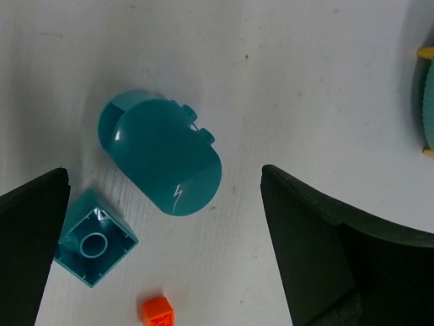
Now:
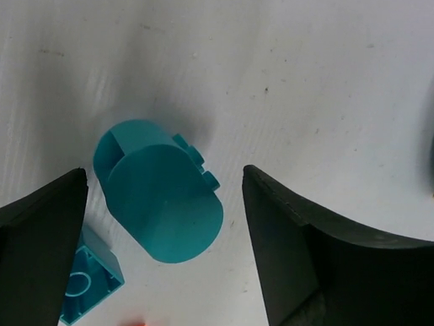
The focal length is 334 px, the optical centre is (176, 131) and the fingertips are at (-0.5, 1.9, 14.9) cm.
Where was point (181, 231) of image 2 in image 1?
[185, 184]
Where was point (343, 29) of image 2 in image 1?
out of view
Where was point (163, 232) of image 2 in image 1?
[168, 186]
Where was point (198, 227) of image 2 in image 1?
[200, 179]
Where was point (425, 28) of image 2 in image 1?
out of view
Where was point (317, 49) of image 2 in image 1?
[287, 16]
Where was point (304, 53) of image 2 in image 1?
[276, 21]
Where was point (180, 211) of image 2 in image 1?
[182, 164]
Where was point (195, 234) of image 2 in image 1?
[198, 186]
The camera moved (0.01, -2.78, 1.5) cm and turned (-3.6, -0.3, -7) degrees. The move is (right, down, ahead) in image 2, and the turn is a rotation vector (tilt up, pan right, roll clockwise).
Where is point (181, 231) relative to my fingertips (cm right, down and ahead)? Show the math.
In image 1: (185, 184)
Lens distortion: small
Corrected for the turn = (185, 184) rotated by (3.6, 0.3, 7) degrees = (181, 164)
Parallax in y = 164 - 231 = -67 px
Pixels from centre = 164 - 131 = 33 px
Depth = (focal length × move down - pixels from centre × move ahead) / parallax = (334 × (-2.78) - 33 × 1.5) / (-67) = (-928.52 - 49.5) / (-67) = -978.02 / (-67) = 14.6 cm
Right of the camera = (x - centre x) × depth / focal length = (181 - 176) × 14.6 / 334 = 0.2 cm
Down from the camera = (y - centre y) × depth / focal length = (231 - 131) × 14.6 / 334 = 4.4 cm
Offset = (right, down, depth) - fingertips = (0.2, 4.4, 14.6) - (-0.5, 1.9, 14.9) = (0.7, 2.5, -0.3) cm
Between the fingers? maybe
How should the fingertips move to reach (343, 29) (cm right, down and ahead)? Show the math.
In image 1: out of view, so can't triangulate
Estimated depth ≈ 18.0 cm
Right of the camera = (x - centre x) × depth / focal length = (343 - 176) × 18.0 / 334 = 9.0 cm
Down from the camera = (y - centre y) × depth / focal length = (29 - 131) × 18.0 / 334 = -5.5 cm
Offset = (right, down, depth) - fingertips = (9.0, -5.5, 18.0) - (-0.5, 1.9, 14.9) = (9.5, -7.4, 3.1) cm
Between the fingers? no
